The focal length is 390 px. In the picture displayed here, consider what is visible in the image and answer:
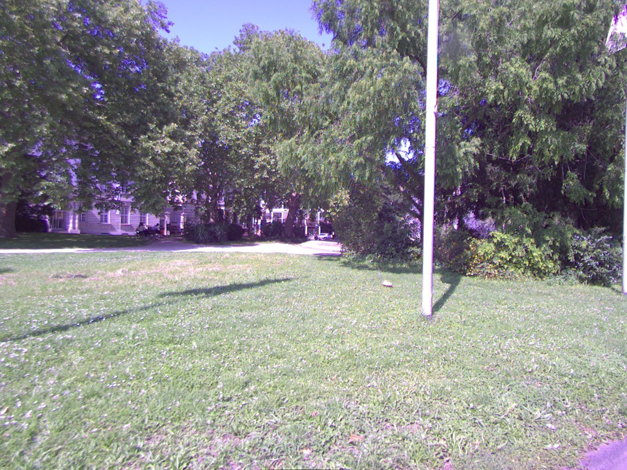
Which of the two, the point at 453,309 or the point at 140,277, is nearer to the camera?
the point at 453,309

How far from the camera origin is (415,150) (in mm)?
9835

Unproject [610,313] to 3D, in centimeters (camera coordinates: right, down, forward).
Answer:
(530, 135, 700)

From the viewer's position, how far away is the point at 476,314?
6.33 m

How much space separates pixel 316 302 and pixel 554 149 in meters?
8.50

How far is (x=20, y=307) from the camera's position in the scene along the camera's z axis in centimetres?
500

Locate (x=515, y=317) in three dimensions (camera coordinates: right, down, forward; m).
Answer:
(3.25, 1.27, 6.26)

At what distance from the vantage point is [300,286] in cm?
822

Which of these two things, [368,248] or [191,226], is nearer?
[368,248]

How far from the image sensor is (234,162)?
40.2 meters

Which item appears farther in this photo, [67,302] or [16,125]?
[16,125]

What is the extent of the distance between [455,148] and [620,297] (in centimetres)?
495

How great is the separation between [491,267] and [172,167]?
18405mm

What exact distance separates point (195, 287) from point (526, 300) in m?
6.60

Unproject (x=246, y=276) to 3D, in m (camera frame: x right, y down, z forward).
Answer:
(-1.61, 0.95, 9.20)

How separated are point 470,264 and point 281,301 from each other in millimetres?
7403

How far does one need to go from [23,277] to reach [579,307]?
34.8 ft

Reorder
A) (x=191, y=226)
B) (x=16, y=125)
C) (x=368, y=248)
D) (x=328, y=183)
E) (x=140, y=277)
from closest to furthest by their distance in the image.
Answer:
(x=140, y=277), (x=328, y=183), (x=368, y=248), (x=16, y=125), (x=191, y=226)

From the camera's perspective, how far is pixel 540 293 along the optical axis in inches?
360

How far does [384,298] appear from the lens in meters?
7.24

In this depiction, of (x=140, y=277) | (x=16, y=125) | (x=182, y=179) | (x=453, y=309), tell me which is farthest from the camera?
(x=182, y=179)

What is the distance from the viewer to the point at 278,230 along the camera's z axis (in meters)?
43.0

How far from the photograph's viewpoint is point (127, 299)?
589cm
